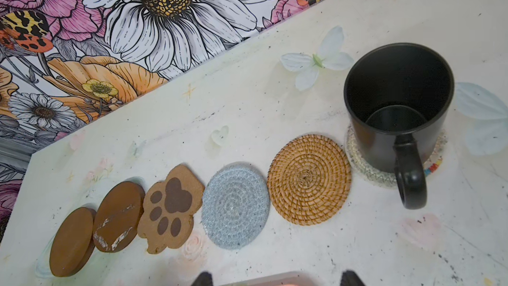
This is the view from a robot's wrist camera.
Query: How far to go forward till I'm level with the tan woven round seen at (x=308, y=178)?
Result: 191mm
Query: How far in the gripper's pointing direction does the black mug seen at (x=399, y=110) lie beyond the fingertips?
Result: 197mm
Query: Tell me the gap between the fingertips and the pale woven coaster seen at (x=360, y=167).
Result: 213mm
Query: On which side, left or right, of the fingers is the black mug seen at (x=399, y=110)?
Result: right
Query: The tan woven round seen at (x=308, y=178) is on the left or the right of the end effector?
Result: right
